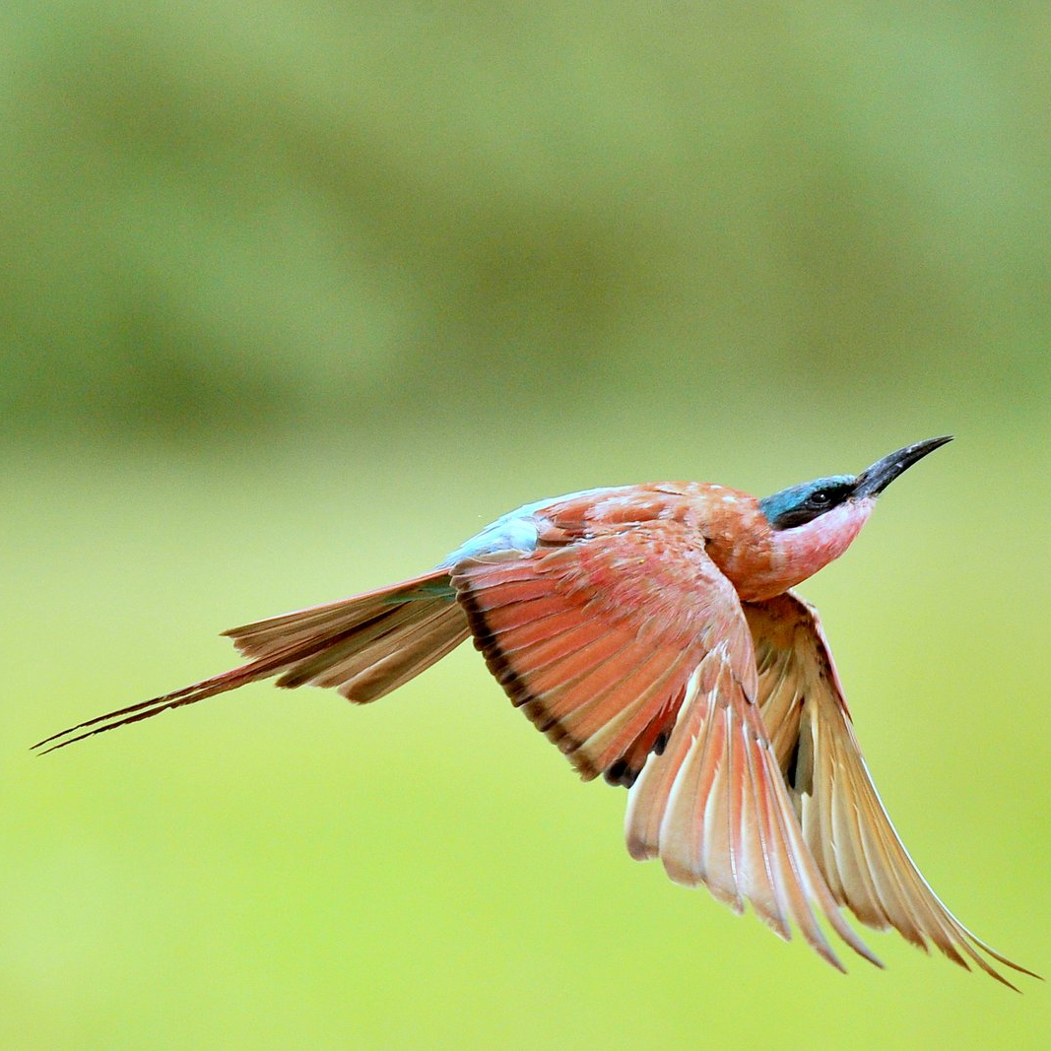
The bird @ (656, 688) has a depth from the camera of fifty-eight centimetres.
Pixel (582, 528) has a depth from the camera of sixty-one centimetres.
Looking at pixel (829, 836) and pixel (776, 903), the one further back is pixel (829, 836).
